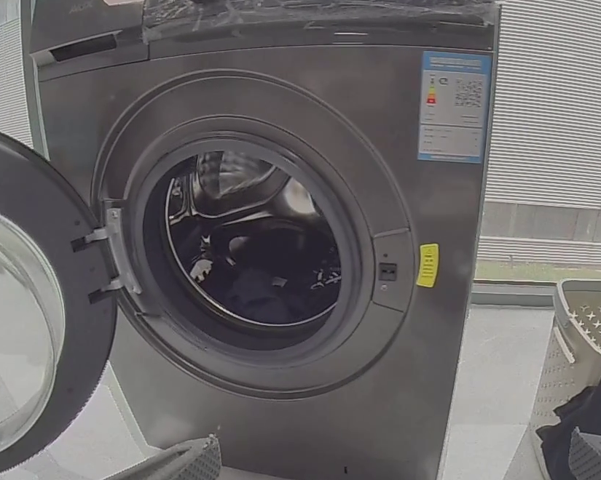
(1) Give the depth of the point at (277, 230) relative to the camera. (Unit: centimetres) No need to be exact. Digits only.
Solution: 79
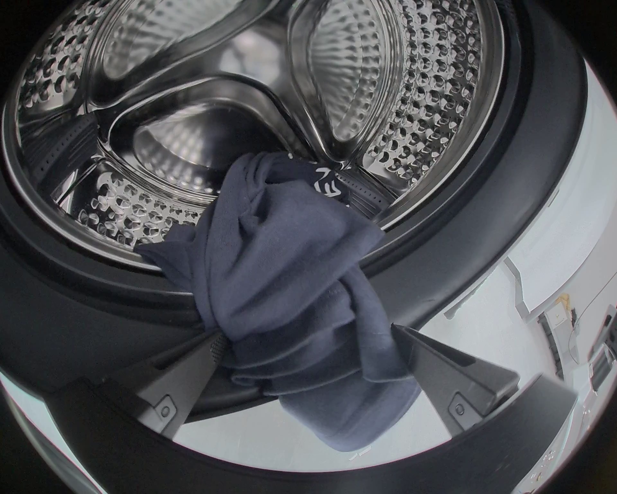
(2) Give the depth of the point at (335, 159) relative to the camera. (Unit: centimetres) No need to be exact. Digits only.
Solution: 31
